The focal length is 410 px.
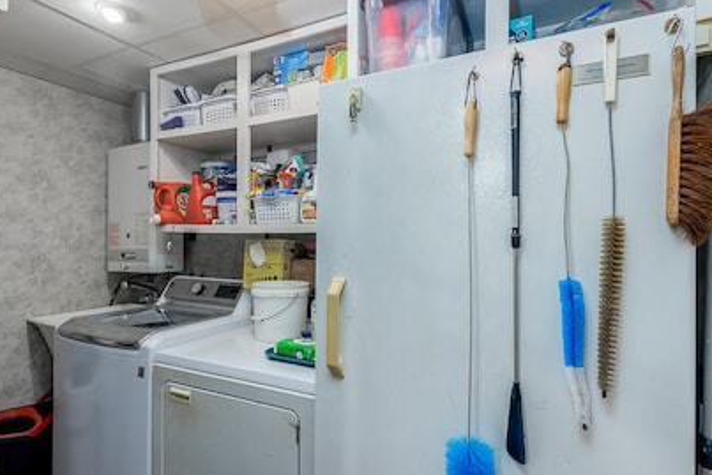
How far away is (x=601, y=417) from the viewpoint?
2.79ft

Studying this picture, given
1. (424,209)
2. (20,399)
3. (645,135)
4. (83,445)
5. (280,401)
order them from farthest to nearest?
1. (20,399)
2. (83,445)
3. (280,401)
4. (424,209)
5. (645,135)

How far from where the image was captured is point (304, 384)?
1.23m

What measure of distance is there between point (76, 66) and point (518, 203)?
2376mm

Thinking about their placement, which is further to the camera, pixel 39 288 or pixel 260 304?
pixel 39 288

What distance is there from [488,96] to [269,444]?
1.17 meters

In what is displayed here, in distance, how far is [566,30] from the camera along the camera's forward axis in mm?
1008

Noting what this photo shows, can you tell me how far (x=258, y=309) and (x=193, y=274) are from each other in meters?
1.03

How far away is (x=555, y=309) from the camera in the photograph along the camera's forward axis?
0.89 m

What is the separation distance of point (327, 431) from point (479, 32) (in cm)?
144

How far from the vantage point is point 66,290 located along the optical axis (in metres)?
2.47

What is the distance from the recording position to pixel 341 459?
1.11m

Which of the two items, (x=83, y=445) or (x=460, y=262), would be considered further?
(x=83, y=445)

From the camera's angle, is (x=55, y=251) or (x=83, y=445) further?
(x=55, y=251)

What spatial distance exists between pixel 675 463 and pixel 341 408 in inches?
28.9

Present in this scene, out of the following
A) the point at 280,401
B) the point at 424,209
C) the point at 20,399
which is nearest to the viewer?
the point at 424,209

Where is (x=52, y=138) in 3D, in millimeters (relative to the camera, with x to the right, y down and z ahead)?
(-1759, -573, 2390)

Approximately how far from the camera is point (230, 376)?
4.44 feet

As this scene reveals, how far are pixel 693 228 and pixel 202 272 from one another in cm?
240

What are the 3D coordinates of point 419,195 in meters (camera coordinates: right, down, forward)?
(0.16, -0.11, 1.03)

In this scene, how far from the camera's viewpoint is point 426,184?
3.36 ft

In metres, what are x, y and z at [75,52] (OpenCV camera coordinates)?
(-1.37, -0.91, 2.01)

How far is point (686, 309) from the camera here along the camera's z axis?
31.5 inches
